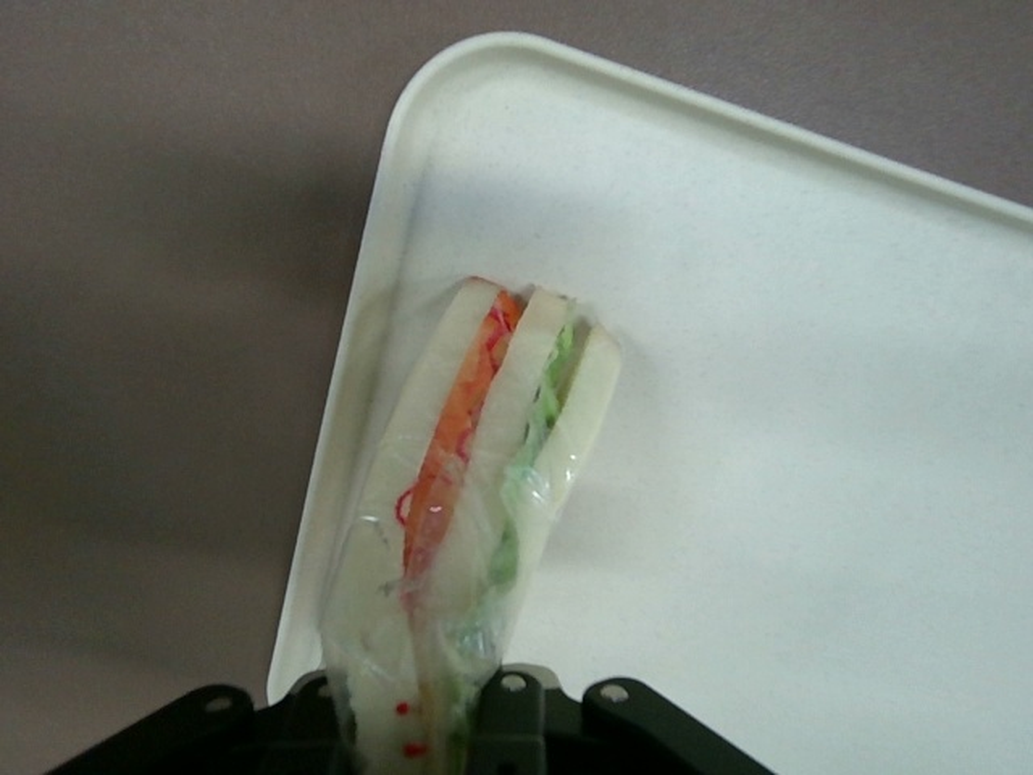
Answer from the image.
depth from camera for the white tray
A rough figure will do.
around 22 centimetres
